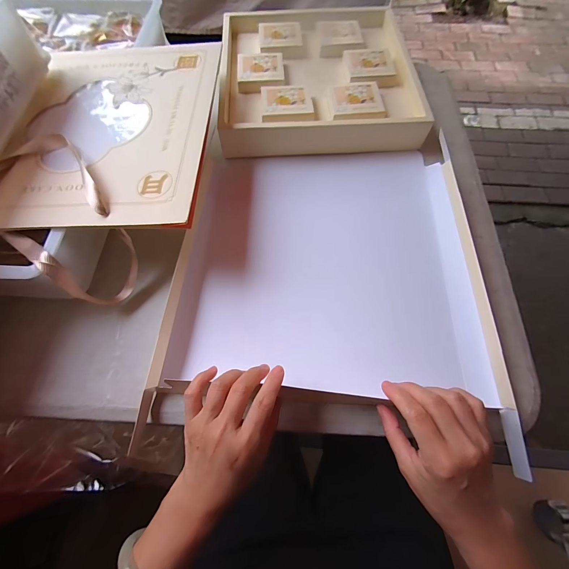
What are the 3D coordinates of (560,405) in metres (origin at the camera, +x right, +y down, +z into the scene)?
(1.185, 0.519, 1.236)

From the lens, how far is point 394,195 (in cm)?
49.3

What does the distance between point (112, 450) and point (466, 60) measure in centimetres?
276.8

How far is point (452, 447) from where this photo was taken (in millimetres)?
233

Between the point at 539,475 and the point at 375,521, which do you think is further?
the point at 539,475

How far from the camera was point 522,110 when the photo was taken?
1731mm

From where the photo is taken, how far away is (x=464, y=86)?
1.912m

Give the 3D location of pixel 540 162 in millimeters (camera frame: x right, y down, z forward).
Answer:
(1373, -655, 1548)

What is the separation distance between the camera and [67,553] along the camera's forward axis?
0.570 m

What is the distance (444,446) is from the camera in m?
0.234

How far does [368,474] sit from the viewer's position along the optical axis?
0.443 metres

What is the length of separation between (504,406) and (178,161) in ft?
1.577

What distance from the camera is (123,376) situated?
1.197ft

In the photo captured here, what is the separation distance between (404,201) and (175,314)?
1.316 ft

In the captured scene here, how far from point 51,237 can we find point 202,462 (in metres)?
0.304

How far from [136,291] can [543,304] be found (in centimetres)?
156.7

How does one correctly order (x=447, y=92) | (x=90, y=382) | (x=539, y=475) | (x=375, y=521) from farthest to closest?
(x=539, y=475) > (x=447, y=92) > (x=375, y=521) > (x=90, y=382)

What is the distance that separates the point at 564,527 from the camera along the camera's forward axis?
0.763m

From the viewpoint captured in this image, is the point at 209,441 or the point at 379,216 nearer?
the point at 209,441

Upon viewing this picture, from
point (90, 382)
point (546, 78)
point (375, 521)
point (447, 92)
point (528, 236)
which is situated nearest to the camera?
point (90, 382)

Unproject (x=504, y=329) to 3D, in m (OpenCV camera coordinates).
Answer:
(0.296, 0.061, 0.388)

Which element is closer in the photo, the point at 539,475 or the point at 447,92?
the point at 447,92

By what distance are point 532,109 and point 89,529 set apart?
271.4cm
